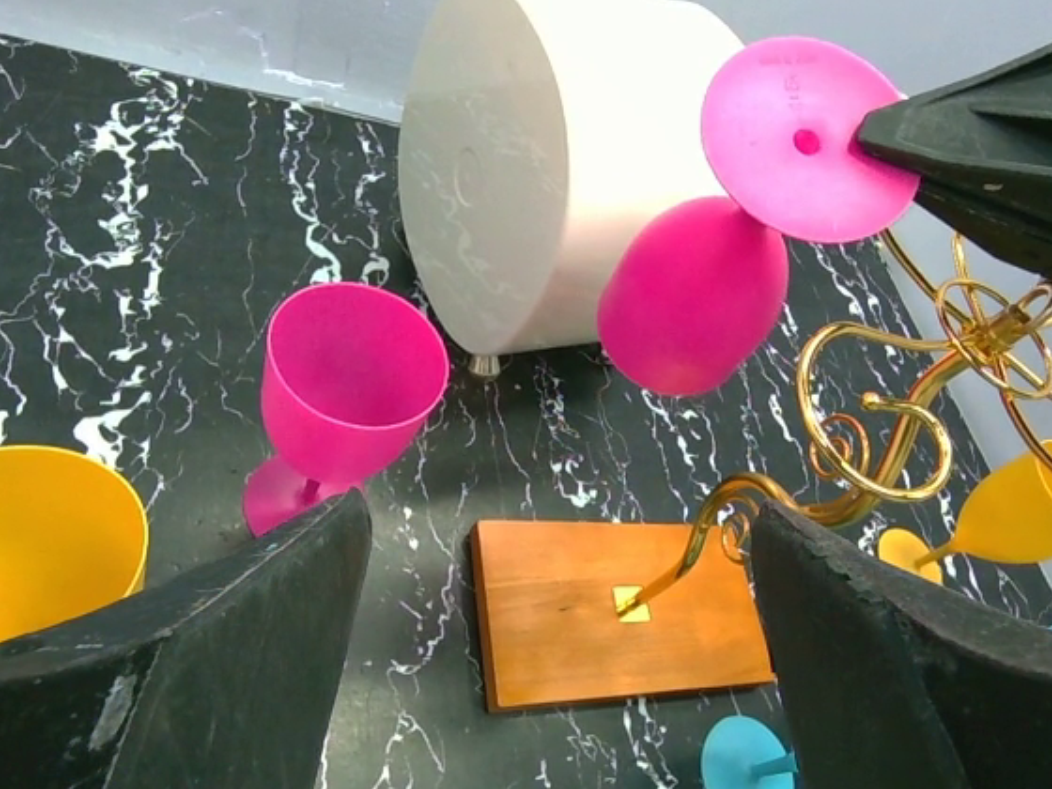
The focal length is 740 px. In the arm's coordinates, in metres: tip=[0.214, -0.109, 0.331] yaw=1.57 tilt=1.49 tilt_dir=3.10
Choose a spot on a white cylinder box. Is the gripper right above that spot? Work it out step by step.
White cylinder box: at (551, 134)
Where the gripper would land: (303, 767)
Offset right in the picture: about 0.039 m
Offset up in the picture: about 0.287 m
Picture right, in the arm's axes = (cos(yaw), sin(yaw)) = (cos(1.57), sin(1.57)) = (0.001, 1.000)
Picture up, in the arm's axes = (-sin(yaw), cos(yaw)) = (-1.000, 0.001)
Move = offset right * picture right + offset up * picture up = 0.039 * (0.001, 1.000) + 0.287 * (-1.000, 0.001) = (-0.287, 0.039) m
Target = tip + move = (0.214, -0.109) + (-0.287, 0.039) = (-0.073, -0.070) m
Length of the move = sqrt((-0.287)^2 + 0.039^2) = 0.290 m
Lined up (within 0.02 m)? 0.290 >= 0.02, so no
